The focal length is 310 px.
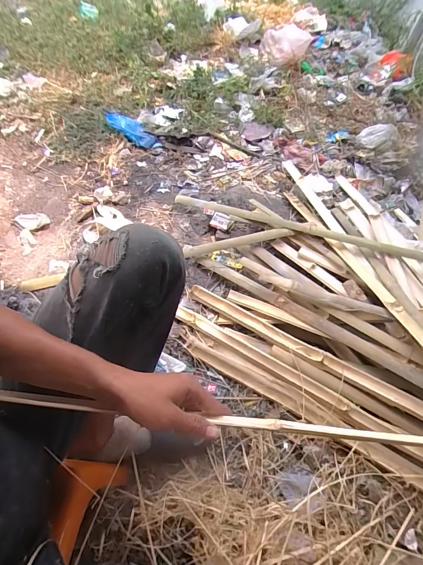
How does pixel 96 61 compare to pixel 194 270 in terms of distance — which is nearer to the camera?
pixel 194 270

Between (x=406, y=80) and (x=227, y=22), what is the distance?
992mm

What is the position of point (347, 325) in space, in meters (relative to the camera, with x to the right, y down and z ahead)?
(0.352, 0.111, 0.815)

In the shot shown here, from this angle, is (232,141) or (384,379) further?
(232,141)

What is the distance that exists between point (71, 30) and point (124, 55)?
394 mm

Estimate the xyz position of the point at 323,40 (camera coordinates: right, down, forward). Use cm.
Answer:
(67.6, -146.3, 190.2)

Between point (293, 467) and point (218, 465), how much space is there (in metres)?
0.166

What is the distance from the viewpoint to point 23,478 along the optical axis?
1.204 feet

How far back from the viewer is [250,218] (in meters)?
1.043

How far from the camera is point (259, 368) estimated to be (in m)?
0.791

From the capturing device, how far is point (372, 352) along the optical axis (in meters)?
0.767

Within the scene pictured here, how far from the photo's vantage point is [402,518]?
637 millimetres

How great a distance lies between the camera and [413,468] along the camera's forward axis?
677 mm

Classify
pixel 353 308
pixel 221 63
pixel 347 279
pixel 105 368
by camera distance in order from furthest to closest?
pixel 221 63 > pixel 347 279 > pixel 353 308 > pixel 105 368

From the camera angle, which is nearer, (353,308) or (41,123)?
(353,308)

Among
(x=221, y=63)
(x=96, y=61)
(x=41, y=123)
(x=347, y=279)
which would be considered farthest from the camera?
(x=221, y=63)

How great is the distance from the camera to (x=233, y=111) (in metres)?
1.490

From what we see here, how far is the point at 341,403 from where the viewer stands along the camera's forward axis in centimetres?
72.7

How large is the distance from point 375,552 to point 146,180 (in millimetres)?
1220

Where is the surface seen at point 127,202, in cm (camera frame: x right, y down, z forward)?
(-29.7, -28.1, 111.1)

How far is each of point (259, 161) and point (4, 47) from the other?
53.61 inches

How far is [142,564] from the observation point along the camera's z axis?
600 mm

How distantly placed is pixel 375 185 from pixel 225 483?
1.254 meters
